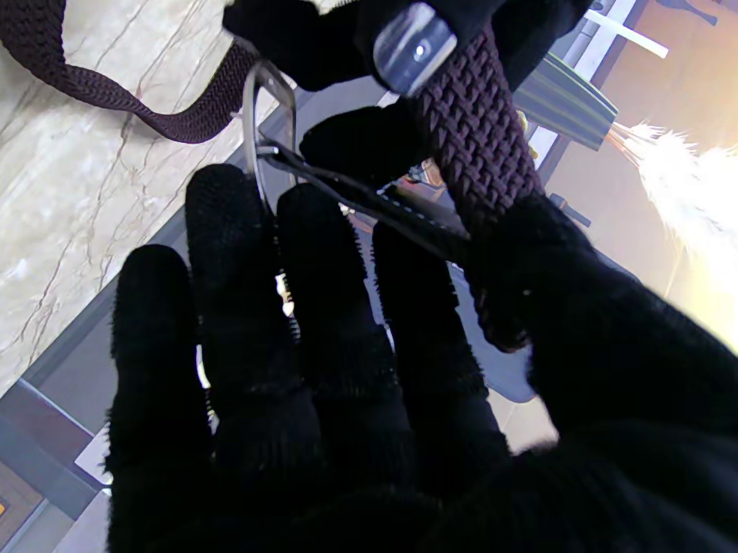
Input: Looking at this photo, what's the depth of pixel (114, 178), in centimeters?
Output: 29.8 cm
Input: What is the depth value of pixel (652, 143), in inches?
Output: 21.3 in
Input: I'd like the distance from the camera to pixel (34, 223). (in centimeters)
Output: 25.5 cm
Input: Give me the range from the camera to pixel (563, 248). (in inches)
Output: 3.2 in
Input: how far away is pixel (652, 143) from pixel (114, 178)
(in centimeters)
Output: 60.8 cm
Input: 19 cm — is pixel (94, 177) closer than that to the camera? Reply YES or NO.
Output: NO
